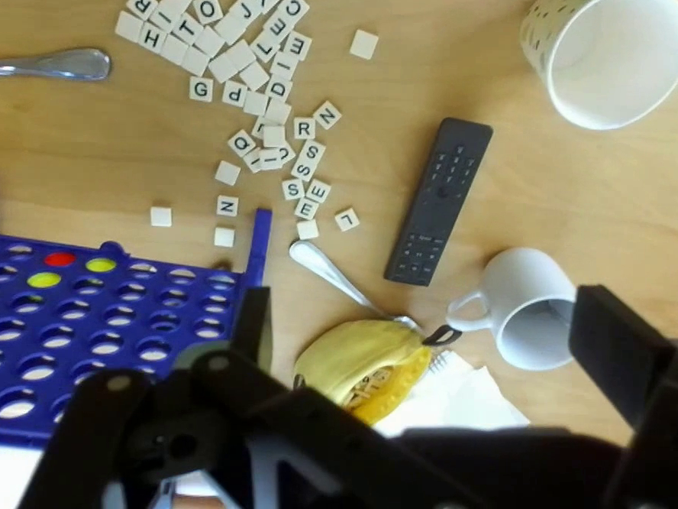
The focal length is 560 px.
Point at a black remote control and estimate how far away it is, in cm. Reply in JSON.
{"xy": [456, 152], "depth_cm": 48.2}
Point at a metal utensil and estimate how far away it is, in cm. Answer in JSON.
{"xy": [82, 64], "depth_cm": 47.1}
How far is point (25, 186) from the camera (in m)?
0.54
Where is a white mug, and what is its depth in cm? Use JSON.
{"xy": [527, 292], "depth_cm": 47.9}
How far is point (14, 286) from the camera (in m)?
0.46
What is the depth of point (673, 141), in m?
0.50
